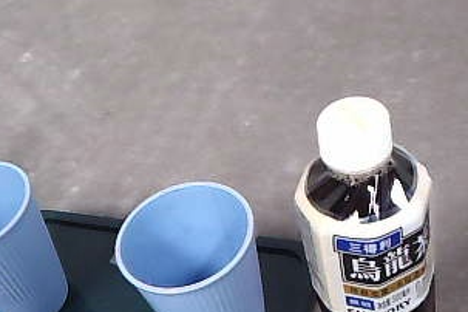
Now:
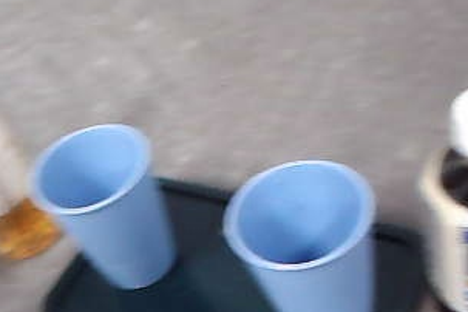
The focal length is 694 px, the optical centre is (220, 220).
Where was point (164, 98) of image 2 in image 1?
[51, 129]
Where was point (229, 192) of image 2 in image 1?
[119, 219]
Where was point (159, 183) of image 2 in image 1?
[49, 216]
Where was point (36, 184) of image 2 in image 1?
out of view
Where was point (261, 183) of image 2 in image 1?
[147, 208]
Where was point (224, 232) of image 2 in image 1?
[116, 260]
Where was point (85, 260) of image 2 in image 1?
out of view
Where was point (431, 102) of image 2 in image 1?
[311, 116]
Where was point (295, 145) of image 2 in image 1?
[184, 167]
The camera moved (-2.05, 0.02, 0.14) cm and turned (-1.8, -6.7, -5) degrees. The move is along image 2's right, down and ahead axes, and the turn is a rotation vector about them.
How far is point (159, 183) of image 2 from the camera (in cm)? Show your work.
Same point in image 1: (49, 216)
Lens distortion: small
With the camera's turn undone = (49, 216) rotated by (1.8, 6.7, 5) degrees = (135, 183)
Parallax in x = 135 − 159 = -24 px
Pixels from centre = 135 − 220 = -85 px
Depth = (focal length × move right − pixels from centre × move ahead) / parallax = (694 × (-2.05) − (-85) × 0.14) / (-24) = (-1422.7 − (-11.9)) / (-24) = -1410.8 / (-24) = 58.8 cm
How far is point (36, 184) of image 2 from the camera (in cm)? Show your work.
Same point in image 1: out of view, so can't triangulate
Estimated depth ≈ 46.8 cm
